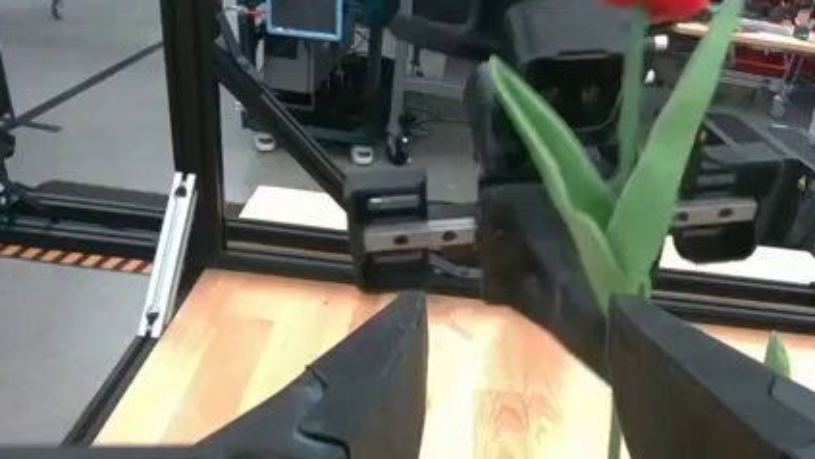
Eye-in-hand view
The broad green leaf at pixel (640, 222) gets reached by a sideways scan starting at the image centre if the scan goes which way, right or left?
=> Right
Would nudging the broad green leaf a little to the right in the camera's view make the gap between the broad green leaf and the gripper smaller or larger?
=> Larger
